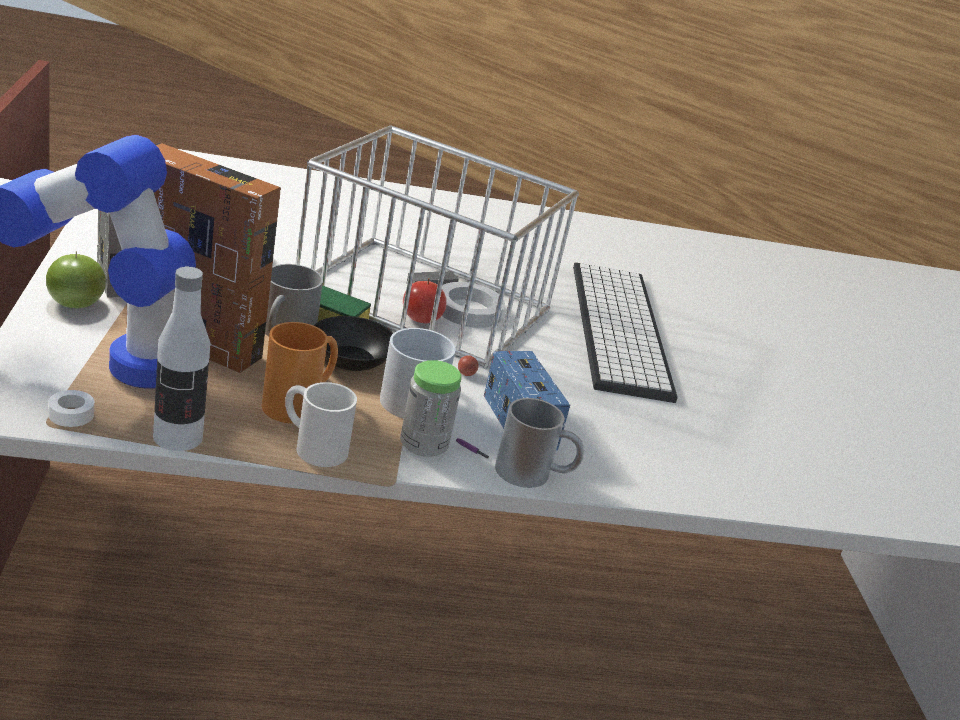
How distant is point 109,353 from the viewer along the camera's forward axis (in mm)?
1476

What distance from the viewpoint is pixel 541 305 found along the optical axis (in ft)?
6.18

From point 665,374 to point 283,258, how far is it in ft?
2.18

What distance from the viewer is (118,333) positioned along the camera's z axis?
61.71 inches

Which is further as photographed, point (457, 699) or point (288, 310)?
point (457, 699)

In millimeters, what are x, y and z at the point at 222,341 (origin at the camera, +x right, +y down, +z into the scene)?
(-355, -26, 1529)

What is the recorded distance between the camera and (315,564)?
245.8 cm

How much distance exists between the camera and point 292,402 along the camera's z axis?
56.02 inches

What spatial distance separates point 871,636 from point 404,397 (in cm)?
162.5

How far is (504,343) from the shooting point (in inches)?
68.31

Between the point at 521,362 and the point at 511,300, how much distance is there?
0.479ft

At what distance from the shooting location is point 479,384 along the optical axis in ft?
5.38

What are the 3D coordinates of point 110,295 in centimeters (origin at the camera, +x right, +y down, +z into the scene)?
(-54.9, -9.6, 164.8)

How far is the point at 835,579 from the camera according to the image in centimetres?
277.6

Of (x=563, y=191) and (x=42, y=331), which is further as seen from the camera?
(x=563, y=191)

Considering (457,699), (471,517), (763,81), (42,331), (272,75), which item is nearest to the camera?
(42,331)

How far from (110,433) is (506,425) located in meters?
0.49
